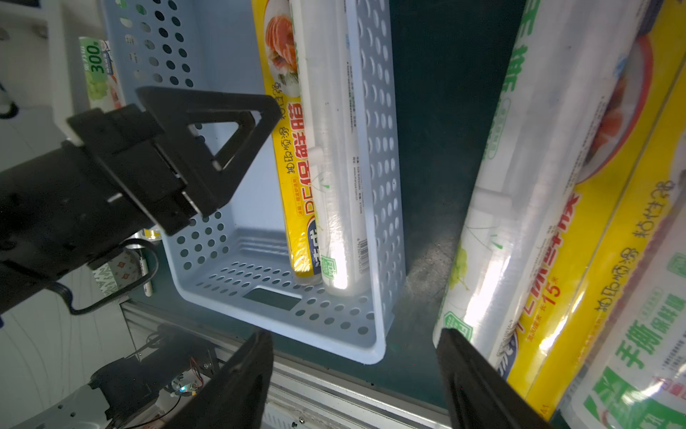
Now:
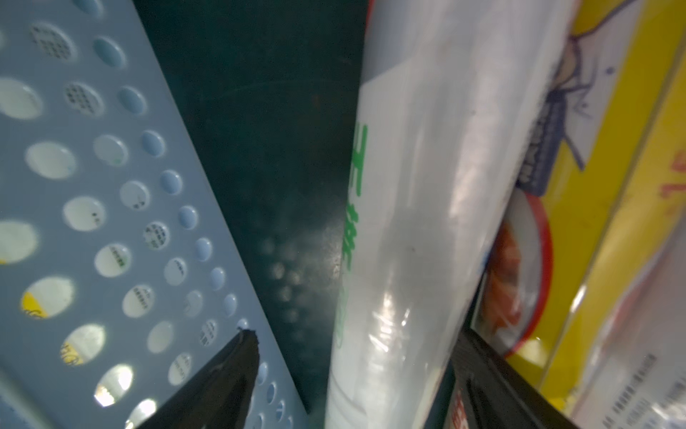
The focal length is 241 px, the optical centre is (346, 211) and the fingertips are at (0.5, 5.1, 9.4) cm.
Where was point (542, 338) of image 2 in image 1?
[635, 140]
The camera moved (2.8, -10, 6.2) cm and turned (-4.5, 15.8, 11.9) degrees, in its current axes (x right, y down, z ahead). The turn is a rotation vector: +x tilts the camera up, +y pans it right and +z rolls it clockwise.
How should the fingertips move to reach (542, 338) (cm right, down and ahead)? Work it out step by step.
In image 1: (635, 140)
Lens distortion: small
Without the rotation = (635, 140) rotated by (4.5, -15.8, -11.9) degrees = (500, 96)
Parallax in y = 96 - 338 = -242 px
Pixels from centre = 96 - 211 = -115 px
Depth = (focal length · move down - pixels from centre · move ahead) / parallax = (241 · (-10) - (-115) · 6.2) / (-242) = (-2410 - (-713)) / (-242) = -1697 / (-242) = 7.0 cm
Right of the camera ≈ 5.7 cm
Down from the camera ≈ 3.5 cm
Offset = (right, down, depth) - fingertips = (5.7, 3.5, 7.0) - (0.5, 5.1, 9.4) = (5.2, -1.6, -2.4) cm
Between the fingers? no
